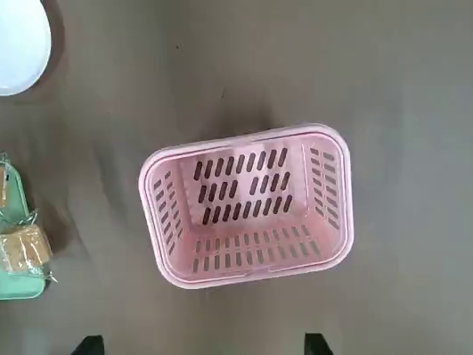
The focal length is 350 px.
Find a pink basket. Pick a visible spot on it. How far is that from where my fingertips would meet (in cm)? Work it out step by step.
Where the fingertips would meet: at (207, 336), depth ≈ 15.6 cm
Pink basket: at (248, 207), depth ≈ 61.3 cm
Forward = object depth - fingertip depth = 61.3 - 15.6 = 45.7 cm
Right of the fingertips ≈ 4.7 cm
Down from the fingertips ≈ -6.9 cm
Straight-line distance = √(forward² + right² + down²) = √(45.7² + 4.7² + (-6.9)²) = 46.5 cm
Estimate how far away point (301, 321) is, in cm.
68.3
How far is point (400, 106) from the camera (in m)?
0.559
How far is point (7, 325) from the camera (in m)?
0.695
